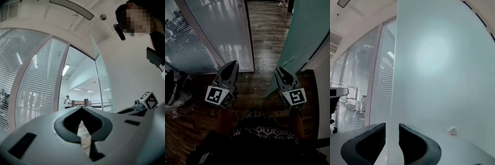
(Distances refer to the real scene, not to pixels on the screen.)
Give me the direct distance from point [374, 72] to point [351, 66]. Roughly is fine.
It comes to 73 cm.
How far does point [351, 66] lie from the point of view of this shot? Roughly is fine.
About 103 cm from the camera.
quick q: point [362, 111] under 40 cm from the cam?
No
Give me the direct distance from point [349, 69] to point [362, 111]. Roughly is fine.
Approximately 93 cm.
